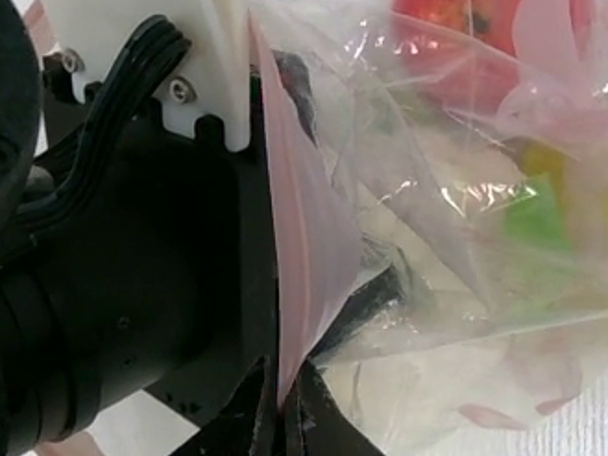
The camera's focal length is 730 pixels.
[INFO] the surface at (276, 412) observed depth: 11.0 cm.
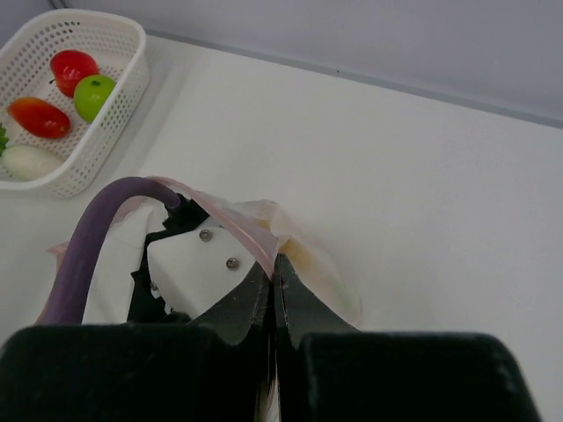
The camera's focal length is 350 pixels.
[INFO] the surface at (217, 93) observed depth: 62.8 cm.
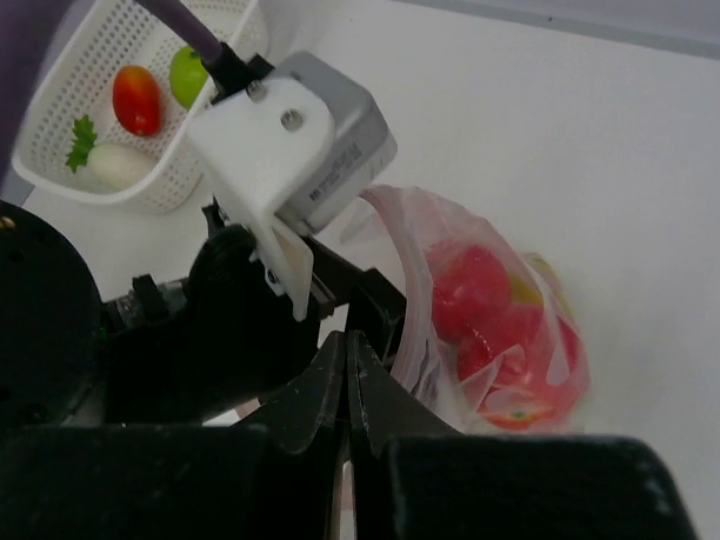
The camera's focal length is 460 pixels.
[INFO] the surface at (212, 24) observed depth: 65.6 cm.
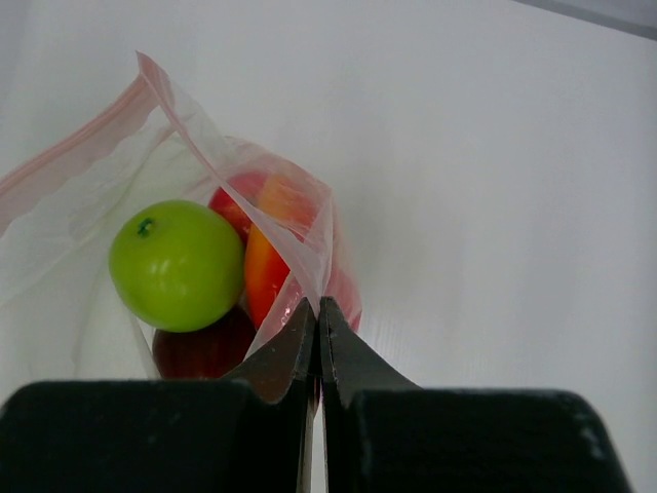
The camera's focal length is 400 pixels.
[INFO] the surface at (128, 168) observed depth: 39.0 cm.
